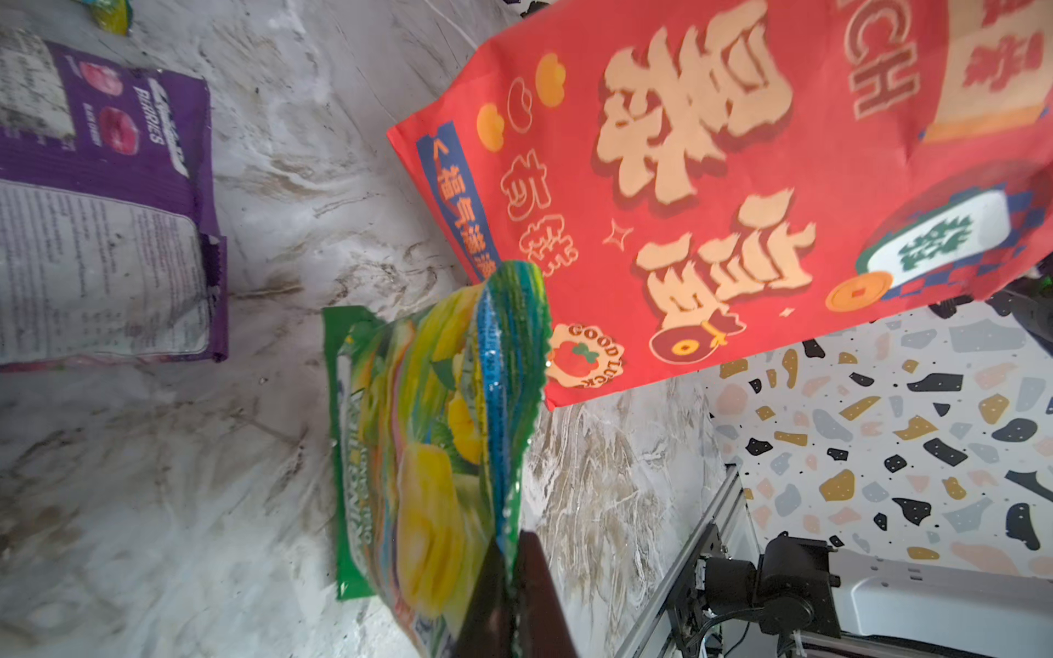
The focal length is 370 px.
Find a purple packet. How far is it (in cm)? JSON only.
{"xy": [113, 228], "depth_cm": 13.7}
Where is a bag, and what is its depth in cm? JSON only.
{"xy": [713, 199], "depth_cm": 18.5}
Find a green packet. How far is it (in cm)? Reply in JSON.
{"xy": [422, 444], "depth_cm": 11.6}
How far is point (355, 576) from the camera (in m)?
0.19
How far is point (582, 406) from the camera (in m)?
0.40
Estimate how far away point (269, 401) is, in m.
0.19
